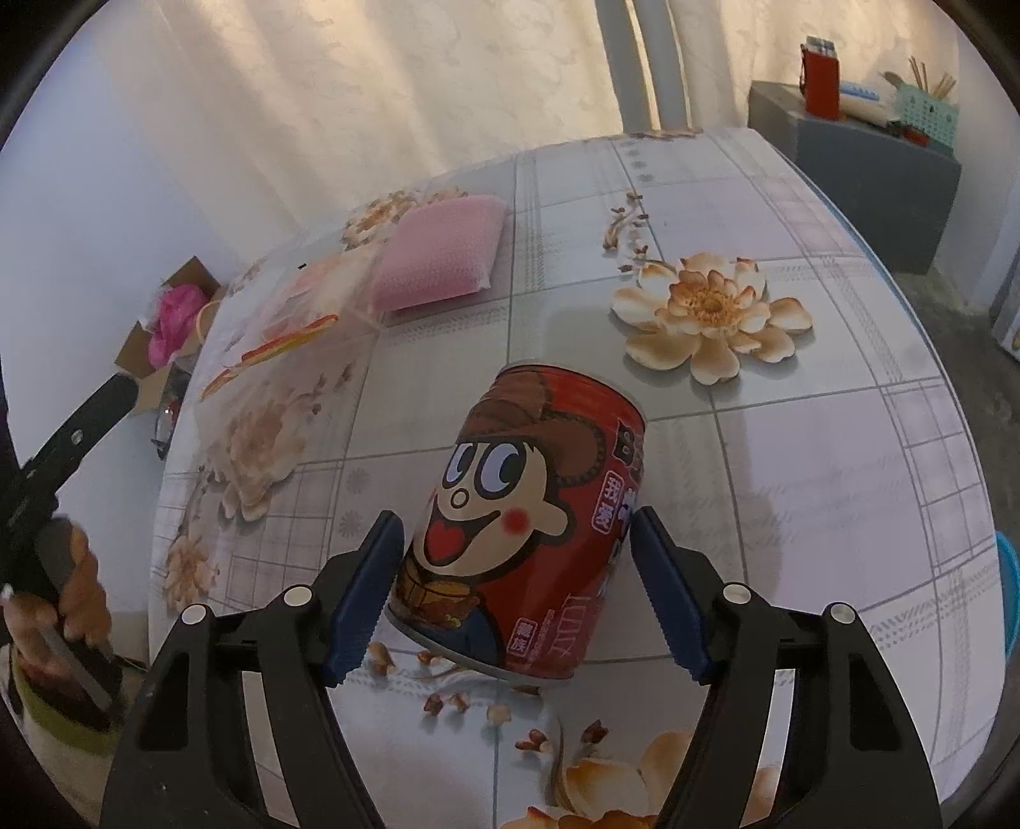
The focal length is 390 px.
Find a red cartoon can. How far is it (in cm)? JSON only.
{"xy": [515, 545], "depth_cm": 8.7}
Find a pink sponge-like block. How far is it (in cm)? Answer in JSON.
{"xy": [440, 251], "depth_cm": 21.8}
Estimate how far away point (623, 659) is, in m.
0.113
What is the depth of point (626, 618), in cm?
12.1
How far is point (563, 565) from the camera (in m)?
0.087
